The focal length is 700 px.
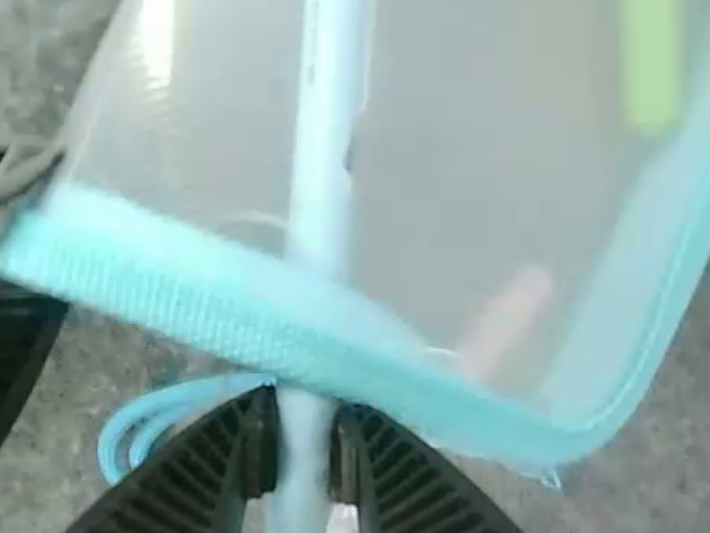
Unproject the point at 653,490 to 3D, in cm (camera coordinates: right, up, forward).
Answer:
(9.9, -7.5, 23.0)

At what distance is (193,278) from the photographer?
0.444 ft

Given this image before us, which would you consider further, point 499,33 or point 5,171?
point 499,33

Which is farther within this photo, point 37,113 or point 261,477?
point 37,113

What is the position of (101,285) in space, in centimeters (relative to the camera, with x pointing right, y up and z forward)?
(-4.9, -0.4, 13.4)

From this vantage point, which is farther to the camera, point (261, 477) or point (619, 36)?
point (619, 36)

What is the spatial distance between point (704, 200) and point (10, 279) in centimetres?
17.9

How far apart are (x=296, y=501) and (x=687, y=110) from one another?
15.3 centimetres

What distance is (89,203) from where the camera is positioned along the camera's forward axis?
138 mm

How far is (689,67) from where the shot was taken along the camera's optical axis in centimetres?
20.1

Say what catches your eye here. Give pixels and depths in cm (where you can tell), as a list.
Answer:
- translucent pouch (498, 160): 19.4 cm
- light blue pen (324, 160)

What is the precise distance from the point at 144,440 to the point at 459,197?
0.416 ft

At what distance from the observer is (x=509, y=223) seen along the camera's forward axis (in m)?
0.198

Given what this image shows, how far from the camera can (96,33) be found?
7.58 inches

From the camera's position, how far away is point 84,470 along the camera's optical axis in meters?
0.228

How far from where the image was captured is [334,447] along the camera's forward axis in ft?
0.426

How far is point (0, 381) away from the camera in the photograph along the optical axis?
0.134 metres

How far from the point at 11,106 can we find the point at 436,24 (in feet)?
0.389
